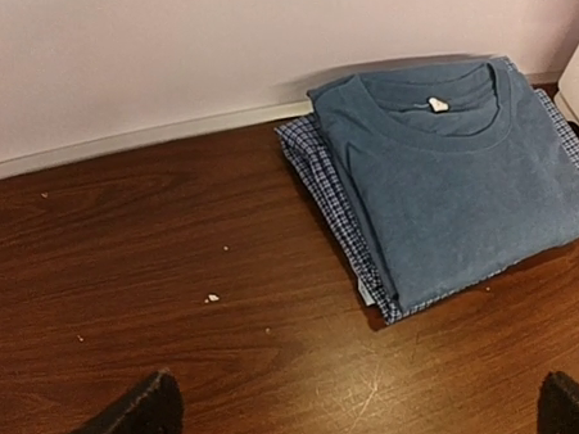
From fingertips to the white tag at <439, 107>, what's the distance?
0.360 m
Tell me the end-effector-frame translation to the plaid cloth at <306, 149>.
left by 0.049 m, down by 0.052 m, forward by 0.308 m
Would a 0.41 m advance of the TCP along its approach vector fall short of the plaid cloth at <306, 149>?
no
